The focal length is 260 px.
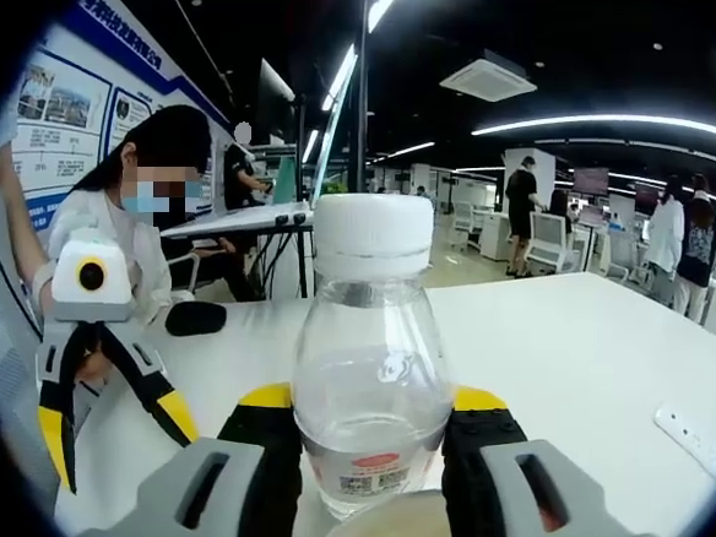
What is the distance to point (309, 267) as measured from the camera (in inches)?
61.26

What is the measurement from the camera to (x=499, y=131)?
3.89m

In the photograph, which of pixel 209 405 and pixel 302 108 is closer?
pixel 209 405

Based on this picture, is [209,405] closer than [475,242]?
Yes

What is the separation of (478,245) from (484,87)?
2355mm

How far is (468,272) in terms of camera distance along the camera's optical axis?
2.94m

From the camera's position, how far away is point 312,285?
1593 millimetres

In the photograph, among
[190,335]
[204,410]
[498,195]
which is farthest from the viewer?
[498,195]

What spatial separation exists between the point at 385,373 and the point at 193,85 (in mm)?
3766

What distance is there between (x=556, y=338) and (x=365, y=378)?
374mm

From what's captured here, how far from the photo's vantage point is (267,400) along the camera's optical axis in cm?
8.4

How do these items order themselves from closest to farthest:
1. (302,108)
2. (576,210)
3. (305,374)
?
(305,374), (302,108), (576,210)

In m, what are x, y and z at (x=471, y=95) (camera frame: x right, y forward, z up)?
(1.611, 2.889, 2.543)

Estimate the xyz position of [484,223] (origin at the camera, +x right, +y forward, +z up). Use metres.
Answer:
(1.898, 3.535, 0.683)

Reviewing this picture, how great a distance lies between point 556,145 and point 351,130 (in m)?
5.43

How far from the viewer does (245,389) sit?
21.6 cm

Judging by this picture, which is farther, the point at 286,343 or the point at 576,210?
the point at 576,210

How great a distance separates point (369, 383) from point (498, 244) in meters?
3.80

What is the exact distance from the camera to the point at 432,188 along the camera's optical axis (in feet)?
15.95

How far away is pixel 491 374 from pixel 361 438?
0.782 ft

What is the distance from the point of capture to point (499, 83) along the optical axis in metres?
2.12

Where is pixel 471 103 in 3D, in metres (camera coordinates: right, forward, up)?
(1.738, 3.181, 2.603)

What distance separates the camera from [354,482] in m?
0.07
